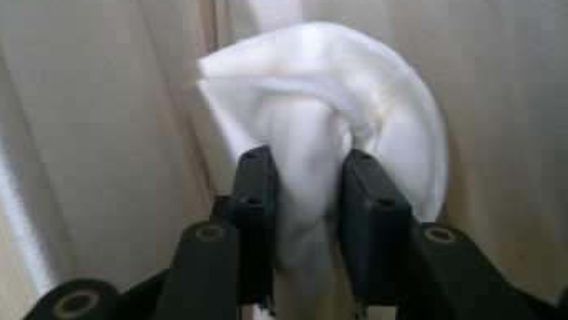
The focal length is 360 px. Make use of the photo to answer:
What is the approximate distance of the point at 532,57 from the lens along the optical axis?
72 mm

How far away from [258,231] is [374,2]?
0.115 m

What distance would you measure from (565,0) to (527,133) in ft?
0.102

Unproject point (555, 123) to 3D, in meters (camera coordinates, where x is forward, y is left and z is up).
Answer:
(0.072, -0.053, 0.007)

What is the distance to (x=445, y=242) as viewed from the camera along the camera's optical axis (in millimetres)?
64

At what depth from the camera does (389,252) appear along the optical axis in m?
0.073

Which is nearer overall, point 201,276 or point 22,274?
point 201,276

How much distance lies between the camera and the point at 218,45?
0.487ft

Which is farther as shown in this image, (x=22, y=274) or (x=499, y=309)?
(x=22, y=274)

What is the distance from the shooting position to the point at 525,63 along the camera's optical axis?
0.245 feet

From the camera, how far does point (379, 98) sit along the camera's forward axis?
4.07 inches

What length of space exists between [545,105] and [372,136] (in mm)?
42

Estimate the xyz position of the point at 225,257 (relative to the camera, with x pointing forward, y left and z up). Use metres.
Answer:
(0.060, 0.010, -0.016)

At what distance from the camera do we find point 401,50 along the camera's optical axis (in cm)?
14.4

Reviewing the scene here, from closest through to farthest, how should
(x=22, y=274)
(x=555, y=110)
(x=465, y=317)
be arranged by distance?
(x=465, y=317), (x=555, y=110), (x=22, y=274)

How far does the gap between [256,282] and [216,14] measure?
0.376 feet

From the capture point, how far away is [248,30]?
148mm

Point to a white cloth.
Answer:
(316,108)
